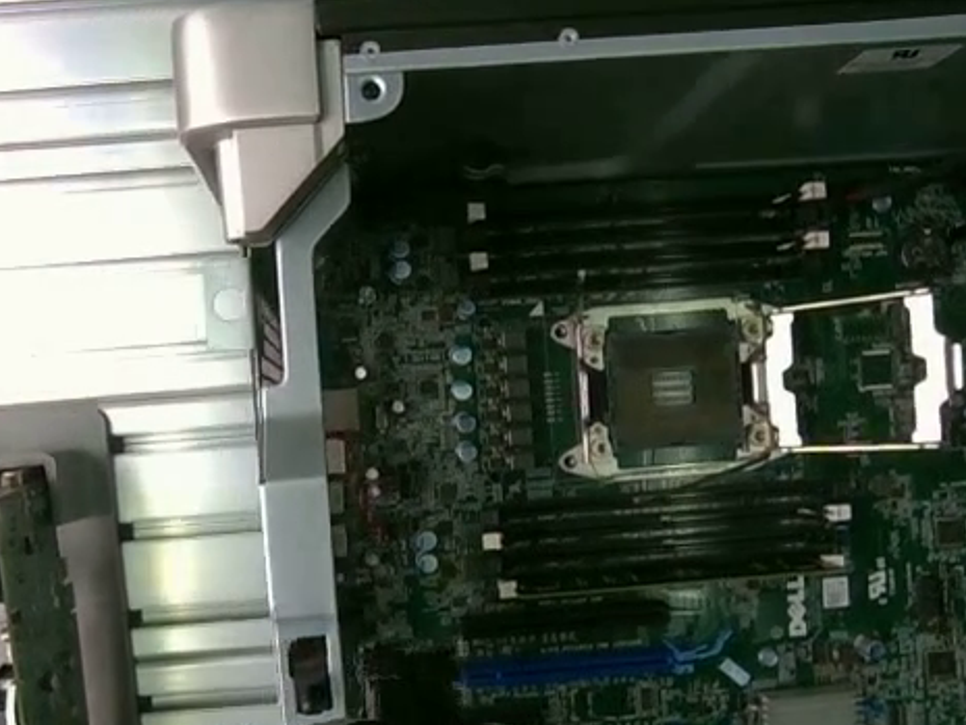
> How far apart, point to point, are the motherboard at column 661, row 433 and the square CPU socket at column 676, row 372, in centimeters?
Somewhere around 2.7 centimeters.
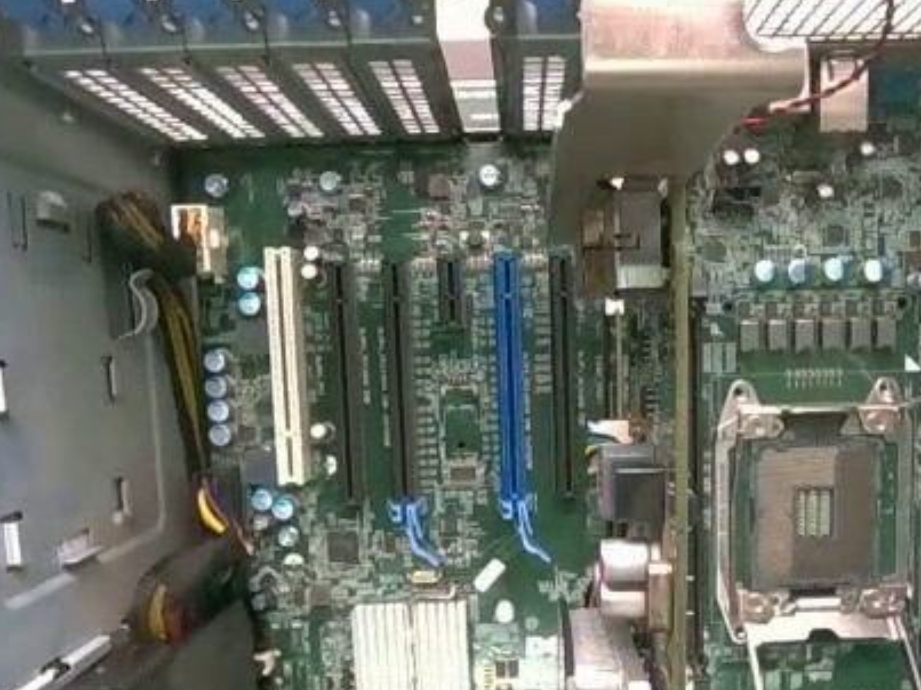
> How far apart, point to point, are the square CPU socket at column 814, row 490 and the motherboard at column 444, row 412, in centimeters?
Somewhere around 14.6 centimeters.
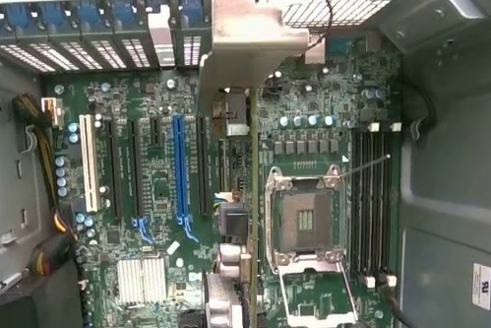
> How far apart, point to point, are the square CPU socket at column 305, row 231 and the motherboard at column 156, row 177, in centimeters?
Somewhere around 15.0 centimeters.
